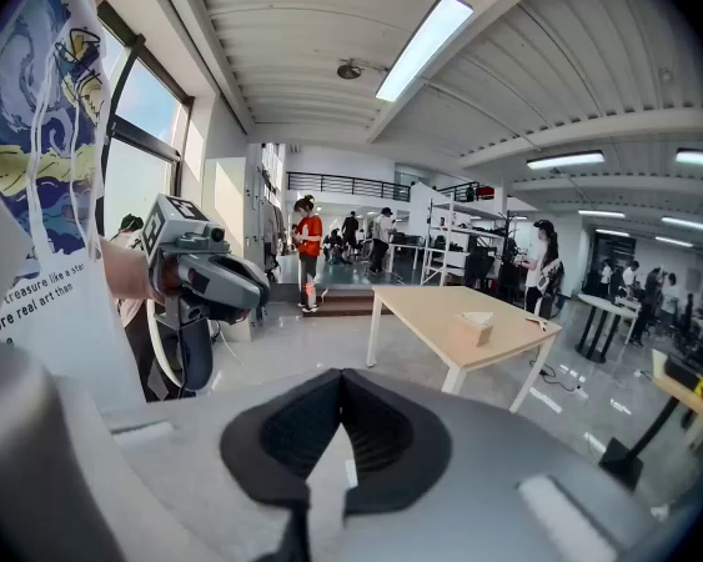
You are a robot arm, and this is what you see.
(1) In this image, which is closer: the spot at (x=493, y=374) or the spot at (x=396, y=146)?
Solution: The spot at (x=493, y=374).
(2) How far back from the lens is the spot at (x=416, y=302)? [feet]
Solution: 4.0 ft.
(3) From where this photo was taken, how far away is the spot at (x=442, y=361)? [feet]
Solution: 5.9 ft.
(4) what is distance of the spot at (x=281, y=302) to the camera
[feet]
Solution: 9.6 ft.
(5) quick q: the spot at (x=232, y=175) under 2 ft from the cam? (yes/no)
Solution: No.
